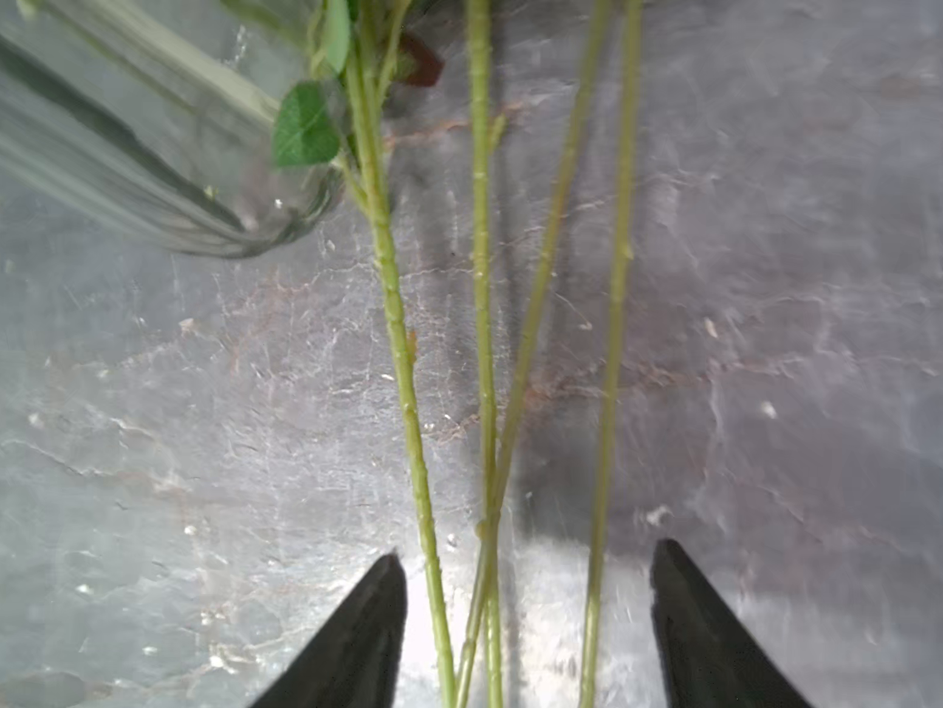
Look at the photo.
[request] Quick one, camera's view: which side of the thin green stem at (363, 100) is farther from the gripper, left or right?
(A) left
(B) right
[reply] A
[request] Suppose the long green stem at (622, 254) gets bumped rightward in the photo. Does that move it toward the centre?
(A) no
(B) yes
[reply] A
[request] To put a marker next to the thin green stem at (363, 100) on the side nearest the long green stem at (622, 254), should it go on the left or right of the thin green stem at (363, 100) in the photo?
(A) left
(B) right
[reply] B
